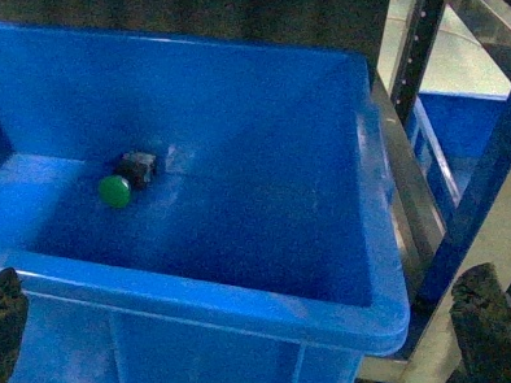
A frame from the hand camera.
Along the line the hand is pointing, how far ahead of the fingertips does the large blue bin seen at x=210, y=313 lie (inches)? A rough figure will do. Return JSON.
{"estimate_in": 4}
